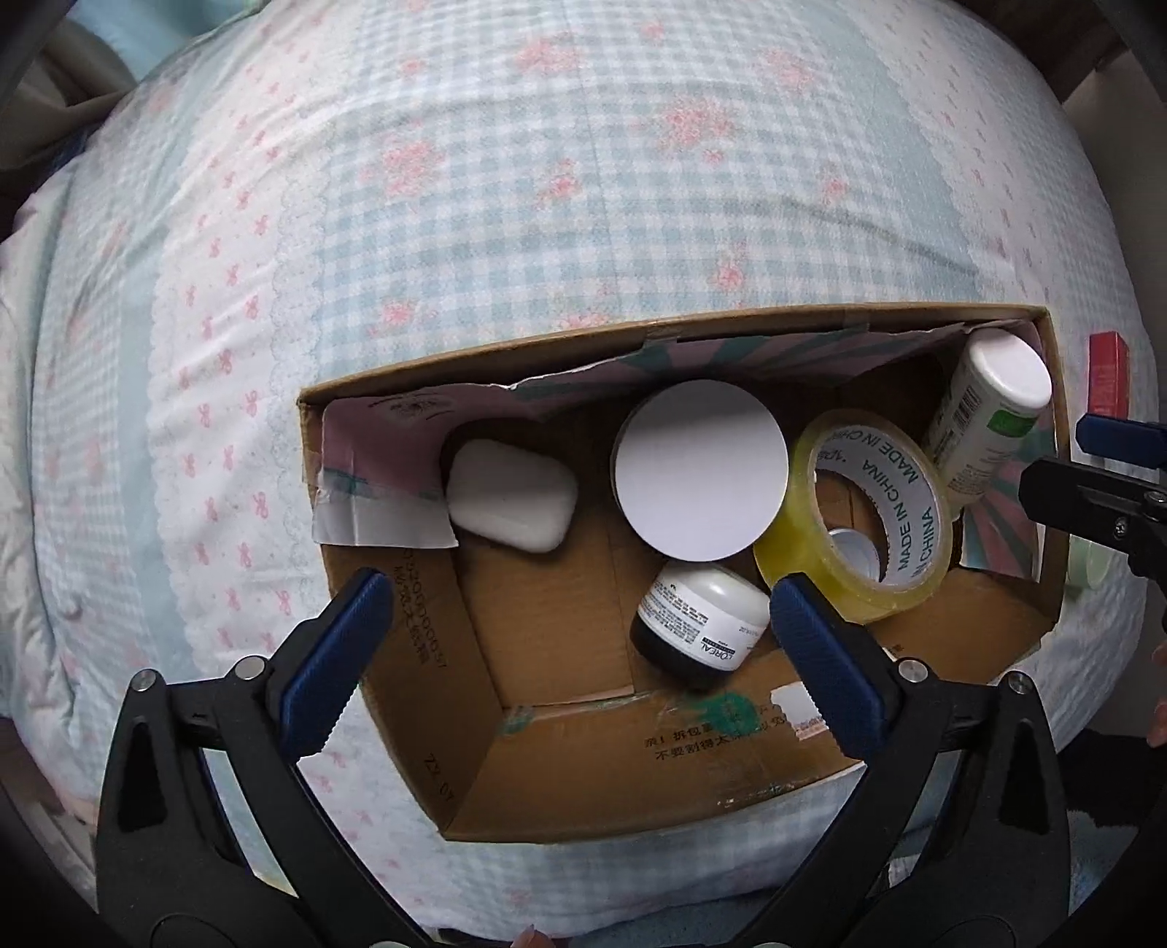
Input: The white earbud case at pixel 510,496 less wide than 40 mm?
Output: no
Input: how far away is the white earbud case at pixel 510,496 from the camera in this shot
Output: The camera is 19.4 cm from the white earbud case at pixel 510,496.
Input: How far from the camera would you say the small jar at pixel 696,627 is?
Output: Approximately 16.2 cm.
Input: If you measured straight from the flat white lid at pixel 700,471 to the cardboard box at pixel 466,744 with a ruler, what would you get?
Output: Just about 15.0 cm.
